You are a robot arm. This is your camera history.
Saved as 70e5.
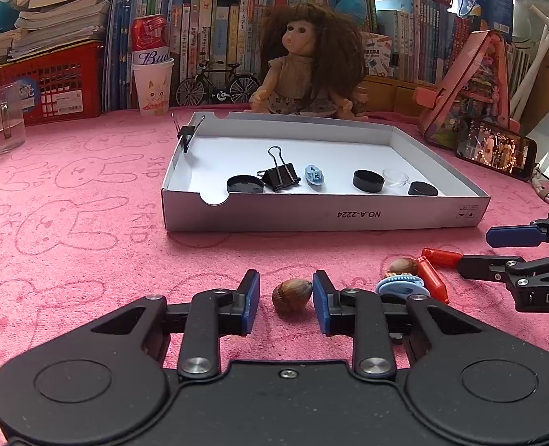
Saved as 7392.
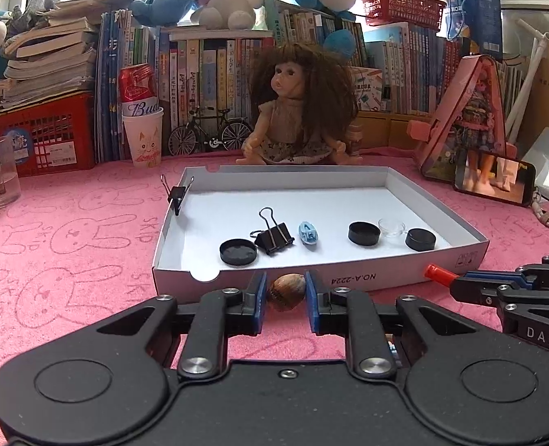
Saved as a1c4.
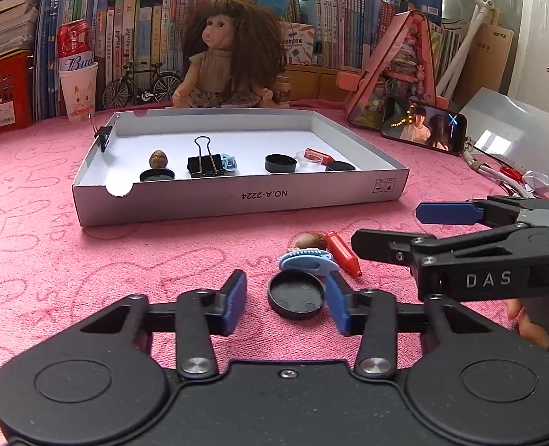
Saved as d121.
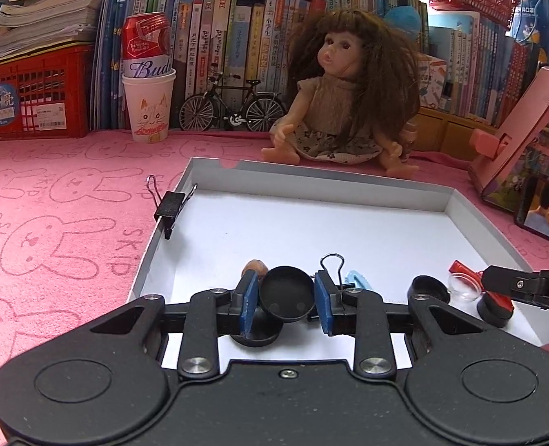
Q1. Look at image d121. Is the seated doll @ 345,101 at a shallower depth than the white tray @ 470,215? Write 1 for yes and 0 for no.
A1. 0

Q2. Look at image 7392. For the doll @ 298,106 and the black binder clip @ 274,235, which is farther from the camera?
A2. The doll is the farther one.

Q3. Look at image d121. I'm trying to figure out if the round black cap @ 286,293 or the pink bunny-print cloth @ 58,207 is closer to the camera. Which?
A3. I'd say the round black cap.

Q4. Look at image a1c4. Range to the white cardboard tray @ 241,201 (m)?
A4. About 0.233 m from the camera.

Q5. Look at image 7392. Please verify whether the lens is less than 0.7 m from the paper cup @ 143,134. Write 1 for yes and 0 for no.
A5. 1

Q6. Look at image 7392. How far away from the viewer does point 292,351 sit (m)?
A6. Around 0.185 m.

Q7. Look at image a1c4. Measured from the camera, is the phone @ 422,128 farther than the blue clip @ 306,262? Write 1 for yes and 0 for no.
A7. 1

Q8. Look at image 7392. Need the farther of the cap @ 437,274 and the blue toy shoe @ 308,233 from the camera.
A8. That would be the blue toy shoe.

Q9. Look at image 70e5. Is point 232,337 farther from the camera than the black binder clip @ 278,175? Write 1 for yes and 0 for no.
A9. 0

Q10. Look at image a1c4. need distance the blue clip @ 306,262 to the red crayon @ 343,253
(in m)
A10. About 0.036 m, straight-line.

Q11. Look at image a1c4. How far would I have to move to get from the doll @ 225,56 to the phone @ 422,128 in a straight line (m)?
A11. Somewhere around 0.376 m.

